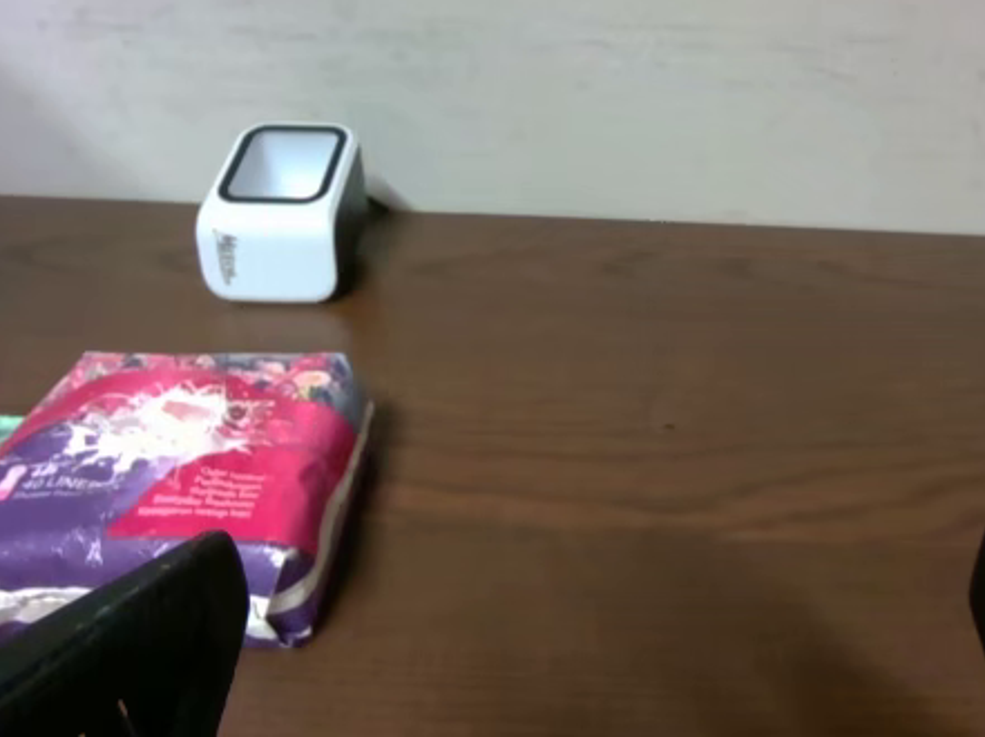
Prompt: Does the pack at (x=166, y=481) lie closer than 11cm to the tips of the claw? Yes or no?
Response: No.

